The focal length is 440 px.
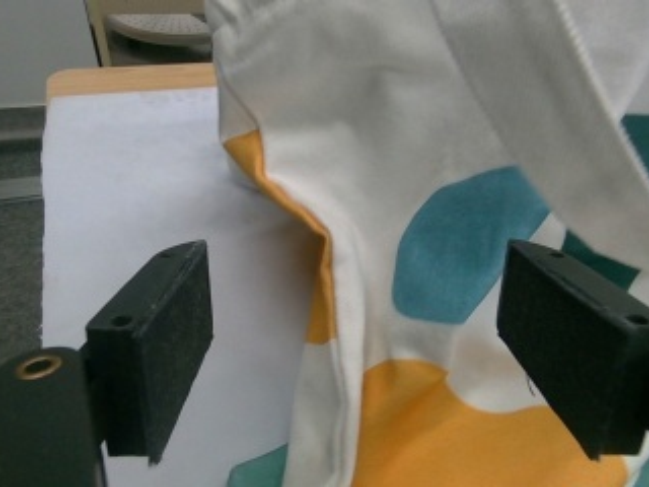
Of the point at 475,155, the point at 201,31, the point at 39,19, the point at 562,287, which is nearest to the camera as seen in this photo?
the point at 562,287

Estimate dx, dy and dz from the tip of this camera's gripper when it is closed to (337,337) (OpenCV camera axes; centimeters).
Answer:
(-0.1, 3.0, 6.1)

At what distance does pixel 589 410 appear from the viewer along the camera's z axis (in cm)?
7.6

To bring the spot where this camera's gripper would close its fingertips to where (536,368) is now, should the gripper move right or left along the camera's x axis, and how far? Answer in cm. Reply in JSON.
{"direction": "right", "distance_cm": 3.8}

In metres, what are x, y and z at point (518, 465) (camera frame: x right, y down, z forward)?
(0.078, 0.090, 0.180)

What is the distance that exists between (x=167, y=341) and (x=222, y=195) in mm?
232

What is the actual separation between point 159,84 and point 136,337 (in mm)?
422

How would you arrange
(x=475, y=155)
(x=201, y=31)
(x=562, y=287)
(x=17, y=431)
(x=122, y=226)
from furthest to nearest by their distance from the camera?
(x=201, y=31) > (x=122, y=226) > (x=475, y=155) > (x=562, y=287) > (x=17, y=431)

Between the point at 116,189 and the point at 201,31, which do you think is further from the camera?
the point at 201,31

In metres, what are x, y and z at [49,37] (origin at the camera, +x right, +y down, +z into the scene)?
(-0.757, -0.567, 1.178)

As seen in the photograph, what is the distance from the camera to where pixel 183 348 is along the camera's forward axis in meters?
0.086

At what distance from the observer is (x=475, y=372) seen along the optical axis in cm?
18.4

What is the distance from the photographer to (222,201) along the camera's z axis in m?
0.296

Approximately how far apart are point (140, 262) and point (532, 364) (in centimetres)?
21.5

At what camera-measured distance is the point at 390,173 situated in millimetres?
196

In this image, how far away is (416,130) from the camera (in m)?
0.189

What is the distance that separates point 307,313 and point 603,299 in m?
0.175

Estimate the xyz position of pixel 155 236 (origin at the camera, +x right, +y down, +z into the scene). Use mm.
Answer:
(-103, -4, 264)

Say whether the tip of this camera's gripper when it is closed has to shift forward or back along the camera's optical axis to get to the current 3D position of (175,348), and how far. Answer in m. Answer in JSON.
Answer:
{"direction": "back", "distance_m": 0.032}

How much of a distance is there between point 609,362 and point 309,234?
222 millimetres

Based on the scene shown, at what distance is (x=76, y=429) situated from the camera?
0.054 m

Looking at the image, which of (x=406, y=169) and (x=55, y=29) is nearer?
(x=406, y=169)

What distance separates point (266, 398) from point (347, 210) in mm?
95

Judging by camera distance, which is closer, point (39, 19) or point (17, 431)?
point (17, 431)

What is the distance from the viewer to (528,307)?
0.094m

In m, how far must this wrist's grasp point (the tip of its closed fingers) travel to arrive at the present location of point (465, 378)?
0.101

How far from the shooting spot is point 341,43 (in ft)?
0.603
